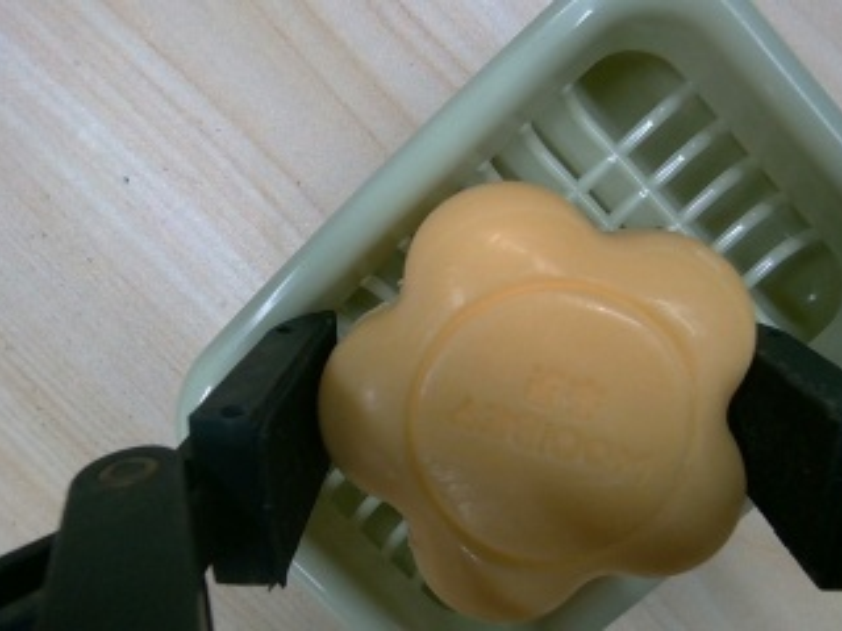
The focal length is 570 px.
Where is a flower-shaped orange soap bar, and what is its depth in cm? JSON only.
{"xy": [527, 390], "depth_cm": 7.1}
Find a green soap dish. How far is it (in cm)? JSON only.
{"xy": [645, 106], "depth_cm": 10.8}
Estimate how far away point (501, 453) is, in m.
0.07
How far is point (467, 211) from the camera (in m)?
0.07
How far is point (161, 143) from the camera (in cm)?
12.3
